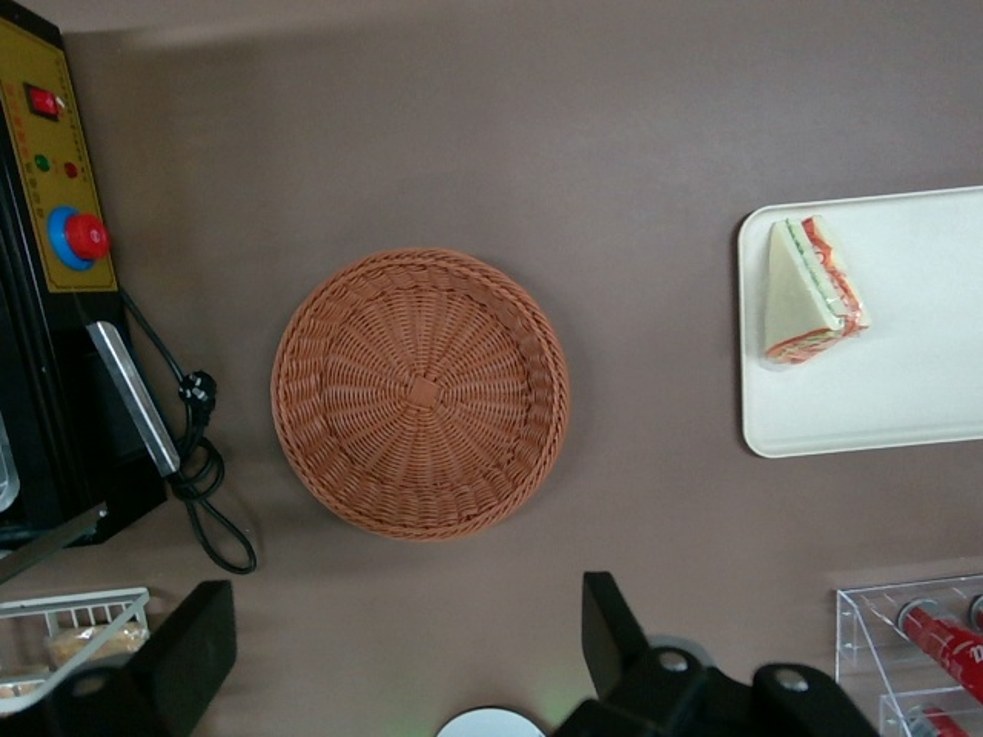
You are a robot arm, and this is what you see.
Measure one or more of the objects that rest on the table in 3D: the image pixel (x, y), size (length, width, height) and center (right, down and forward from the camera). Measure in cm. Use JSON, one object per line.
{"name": "round wicker basket", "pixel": [418, 393], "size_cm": [28.3, 28.2, 5.6], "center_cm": [-7.0, 2.7, 61.3]}

